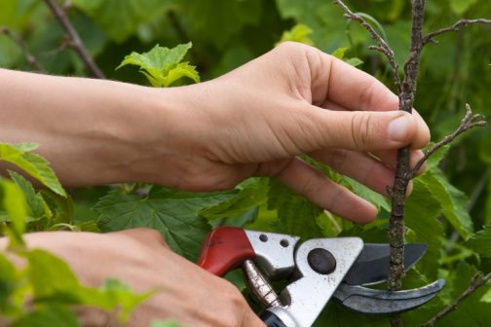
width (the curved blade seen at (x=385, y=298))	1.2 cm.
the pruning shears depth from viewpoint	88.0 cm.
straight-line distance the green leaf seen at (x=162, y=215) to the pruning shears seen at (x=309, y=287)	11.6 cm.
